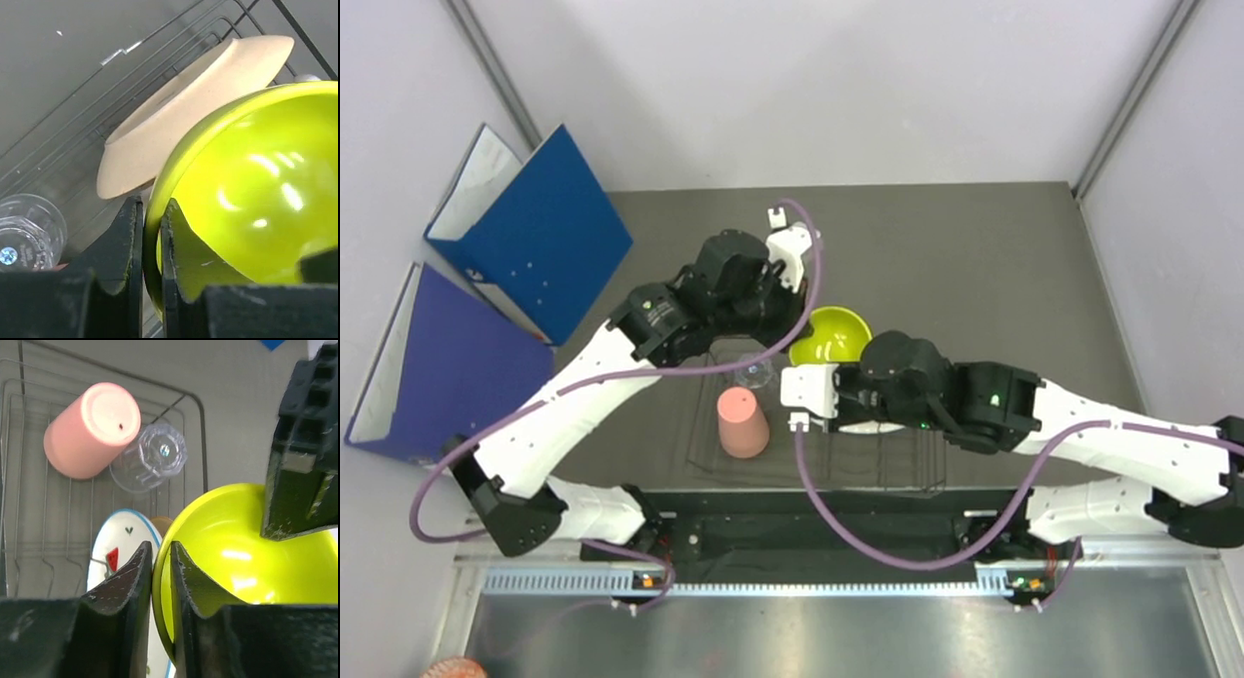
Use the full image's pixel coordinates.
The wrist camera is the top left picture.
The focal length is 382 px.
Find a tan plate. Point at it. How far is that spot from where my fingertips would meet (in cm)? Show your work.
Where the fingertips would meet: at (153, 207), depth ~ 14.9 cm
Tan plate: at (195, 110), depth ~ 24.0 cm
Ahead = object depth - fingertip depth = 24.0 - 14.9 = 9.1 cm
Right of the fingertips ~ 2.7 cm
Down from the fingertips ~ -4.9 cm
Distance = sqrt(ahead**2 + right**2 + down**2) = sqrt(9.1**2 + 2.7**2 + (-4.9)**2) = 10.7 cm
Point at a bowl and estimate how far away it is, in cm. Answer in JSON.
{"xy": [292, 177], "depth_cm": 16.8}
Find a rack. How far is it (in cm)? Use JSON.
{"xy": [156, 32], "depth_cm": 43.1}
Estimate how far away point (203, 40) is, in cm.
44.2
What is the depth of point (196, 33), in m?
0.440
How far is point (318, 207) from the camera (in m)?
0.169
